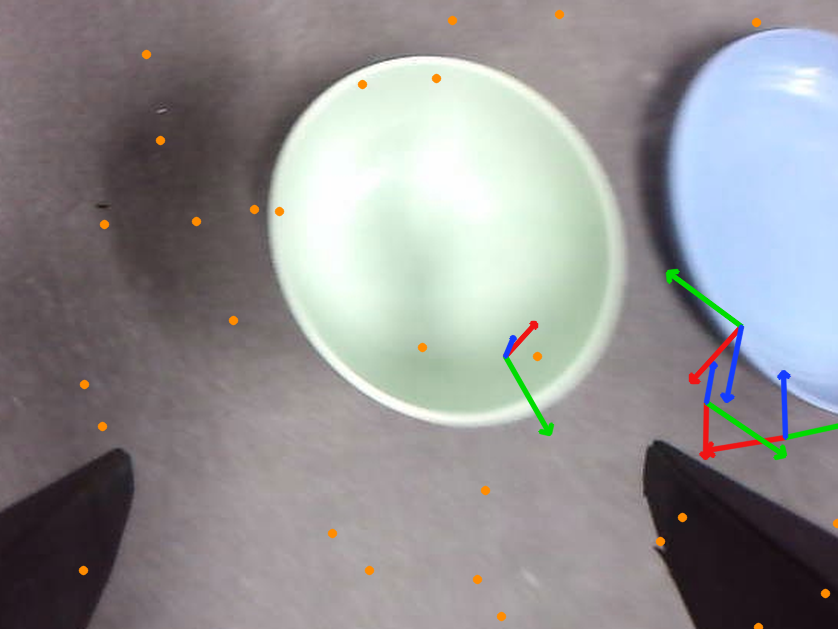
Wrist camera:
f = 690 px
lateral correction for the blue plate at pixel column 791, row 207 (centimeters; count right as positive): 20.6
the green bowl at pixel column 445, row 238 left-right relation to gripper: right
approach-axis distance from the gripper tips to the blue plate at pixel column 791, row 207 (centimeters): 25.1
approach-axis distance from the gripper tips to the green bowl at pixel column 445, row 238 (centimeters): 19.6
